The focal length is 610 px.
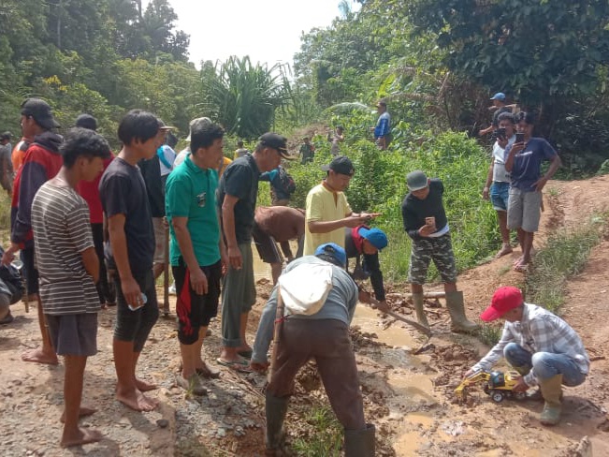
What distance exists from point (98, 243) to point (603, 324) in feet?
14.9

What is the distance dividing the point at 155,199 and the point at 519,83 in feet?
27.0

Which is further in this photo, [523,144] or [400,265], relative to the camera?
[400,265]

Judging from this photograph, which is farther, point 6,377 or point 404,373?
point 404,373

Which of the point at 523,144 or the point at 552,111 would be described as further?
the point at 552,111

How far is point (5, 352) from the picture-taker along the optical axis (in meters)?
4.28

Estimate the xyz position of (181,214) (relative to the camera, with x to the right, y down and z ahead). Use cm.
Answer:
(-74, -8, 362)

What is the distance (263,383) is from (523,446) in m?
1.81

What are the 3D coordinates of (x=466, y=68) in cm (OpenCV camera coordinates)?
(303, -300, 1166)

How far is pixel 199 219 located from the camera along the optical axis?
12.4 feet

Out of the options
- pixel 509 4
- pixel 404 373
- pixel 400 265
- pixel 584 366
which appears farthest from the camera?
pixel 509 4

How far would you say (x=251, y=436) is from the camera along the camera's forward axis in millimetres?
3786

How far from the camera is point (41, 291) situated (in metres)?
3.02

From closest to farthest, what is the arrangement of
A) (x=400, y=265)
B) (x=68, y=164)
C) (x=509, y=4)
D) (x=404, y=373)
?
(x=68, y=164)
(x=404, y=373)
(x=400, y=265)
(x=509, y=4)

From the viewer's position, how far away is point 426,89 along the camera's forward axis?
553 inches

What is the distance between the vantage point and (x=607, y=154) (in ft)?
40.3

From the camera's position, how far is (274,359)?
3.45 m

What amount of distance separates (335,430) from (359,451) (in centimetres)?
77

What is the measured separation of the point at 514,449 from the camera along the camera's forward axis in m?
4.18

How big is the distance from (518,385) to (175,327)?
2753 millimetres

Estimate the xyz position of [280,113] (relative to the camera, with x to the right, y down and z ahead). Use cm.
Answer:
(-88, -410, 2181)

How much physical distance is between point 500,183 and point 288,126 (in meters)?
14.5

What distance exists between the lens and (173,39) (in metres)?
38.9
